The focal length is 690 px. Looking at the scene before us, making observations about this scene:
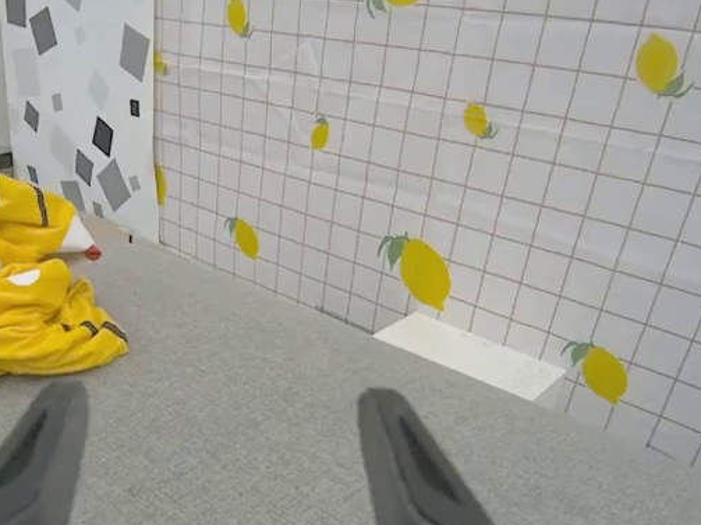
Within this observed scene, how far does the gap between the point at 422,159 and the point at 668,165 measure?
276 mm

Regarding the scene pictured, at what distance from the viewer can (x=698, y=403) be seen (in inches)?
32.83

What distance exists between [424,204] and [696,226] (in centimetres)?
30.7

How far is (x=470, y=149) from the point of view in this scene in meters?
0.915

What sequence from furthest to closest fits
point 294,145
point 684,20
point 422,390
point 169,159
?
1. point 169,159
2. point 294,145
3. point 684,20
4. point 422,390

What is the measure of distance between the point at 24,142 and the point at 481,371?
1.163m

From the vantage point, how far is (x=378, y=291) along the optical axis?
1046 millimetres

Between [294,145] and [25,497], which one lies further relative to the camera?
[294,145]

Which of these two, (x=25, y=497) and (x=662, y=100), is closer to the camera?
(x=25, y=497)

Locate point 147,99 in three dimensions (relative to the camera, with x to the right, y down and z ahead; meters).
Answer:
(-0.359, -0.292, 1.219)

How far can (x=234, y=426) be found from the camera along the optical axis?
1.096ft

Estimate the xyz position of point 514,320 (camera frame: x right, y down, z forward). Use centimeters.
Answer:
(20.4, 7.8, 93.6)

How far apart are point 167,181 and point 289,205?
0.940 feet

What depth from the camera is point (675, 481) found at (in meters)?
0.359

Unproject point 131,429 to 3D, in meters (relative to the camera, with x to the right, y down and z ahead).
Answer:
(-0.105, 0.082, 0.318)

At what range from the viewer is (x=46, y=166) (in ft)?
4.829

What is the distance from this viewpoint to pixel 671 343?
836 millimetres

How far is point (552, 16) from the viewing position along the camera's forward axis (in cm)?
82.9

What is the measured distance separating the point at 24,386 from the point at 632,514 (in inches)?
11.82

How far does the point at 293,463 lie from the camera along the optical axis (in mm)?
315

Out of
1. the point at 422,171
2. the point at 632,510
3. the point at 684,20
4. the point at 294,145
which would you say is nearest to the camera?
the point at 632,510

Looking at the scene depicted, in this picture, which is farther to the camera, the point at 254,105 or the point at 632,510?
the point at 254,105
